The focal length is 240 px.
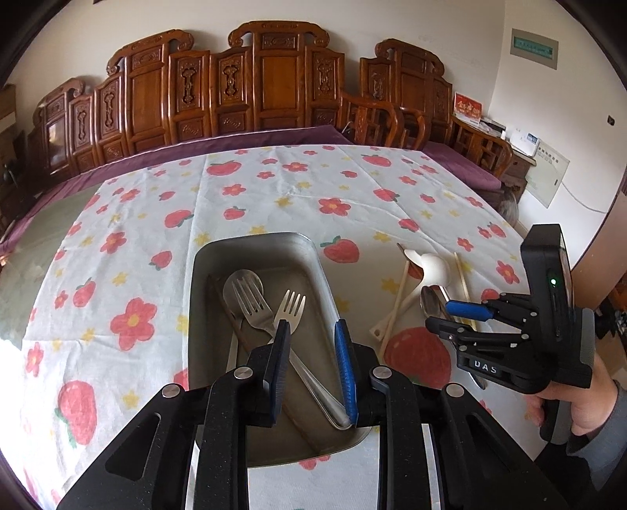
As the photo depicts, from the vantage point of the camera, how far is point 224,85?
884 millimetres

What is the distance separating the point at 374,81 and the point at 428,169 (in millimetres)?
899

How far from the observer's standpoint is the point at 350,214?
382 millimetres

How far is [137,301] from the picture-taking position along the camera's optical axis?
23.5 cm

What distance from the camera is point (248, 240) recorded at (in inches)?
9.77

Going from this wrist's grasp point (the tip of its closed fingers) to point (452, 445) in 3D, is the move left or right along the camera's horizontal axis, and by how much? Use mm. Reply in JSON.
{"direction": "right", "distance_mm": 38}

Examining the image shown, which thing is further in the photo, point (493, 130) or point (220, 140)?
point (493, 130)

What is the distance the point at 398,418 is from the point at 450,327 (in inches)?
7.03

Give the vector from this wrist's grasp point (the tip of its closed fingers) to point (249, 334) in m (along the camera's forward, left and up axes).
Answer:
(0.094, 0.062, -0.032)

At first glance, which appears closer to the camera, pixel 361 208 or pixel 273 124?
pixel 361 208

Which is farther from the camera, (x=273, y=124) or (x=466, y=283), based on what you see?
(x=273, y=124)

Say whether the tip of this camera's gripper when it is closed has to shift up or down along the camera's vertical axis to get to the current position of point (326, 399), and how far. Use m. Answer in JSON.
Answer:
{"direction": "down", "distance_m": 0.080}

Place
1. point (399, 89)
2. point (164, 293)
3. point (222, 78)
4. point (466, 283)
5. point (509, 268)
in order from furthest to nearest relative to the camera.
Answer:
point (399, 89)
point (222, 78)
point (509, 268)
point (466, 283)
point (164, 293)

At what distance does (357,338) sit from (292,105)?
121.3cm

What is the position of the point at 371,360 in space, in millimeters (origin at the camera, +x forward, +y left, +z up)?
(88, -23, -36)

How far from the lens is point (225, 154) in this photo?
540 millimetres

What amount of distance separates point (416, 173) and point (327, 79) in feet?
2.908

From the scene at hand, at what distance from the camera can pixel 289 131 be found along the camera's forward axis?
103.9 cm

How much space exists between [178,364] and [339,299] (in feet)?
0.605

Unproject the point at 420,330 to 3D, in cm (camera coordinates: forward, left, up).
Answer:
(24.3, -11.9, -7.1)

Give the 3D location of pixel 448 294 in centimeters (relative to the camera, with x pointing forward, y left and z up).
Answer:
(26.7, -16.9, -3.5)

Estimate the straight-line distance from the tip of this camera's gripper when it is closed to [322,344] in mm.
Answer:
104

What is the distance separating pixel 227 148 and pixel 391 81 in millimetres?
1021

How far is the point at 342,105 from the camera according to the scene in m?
1.056

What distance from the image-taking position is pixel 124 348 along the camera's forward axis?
0.192m

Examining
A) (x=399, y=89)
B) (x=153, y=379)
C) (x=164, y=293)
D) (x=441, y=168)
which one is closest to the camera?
(x=153, y=379)

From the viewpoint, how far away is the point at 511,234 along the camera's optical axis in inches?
16.29
